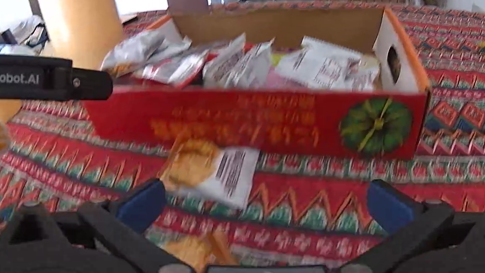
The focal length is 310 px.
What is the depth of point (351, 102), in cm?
21.7
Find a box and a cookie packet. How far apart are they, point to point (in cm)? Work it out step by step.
Box: at (380, 123), depth ≈ 22.3 cm
Cookie packet: at (202, 169), depth ≈ 23.5 cm
Gap in the image plane ≈ 14.1 cm
Depth gap = 23.5 − 22.3 = 1.2 cm
Total distance = √(gap in the image plane² + depth gap²) = √(14.1² + 1.2²) = 14.2 cm
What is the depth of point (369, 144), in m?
0.237
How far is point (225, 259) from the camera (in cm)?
16.7
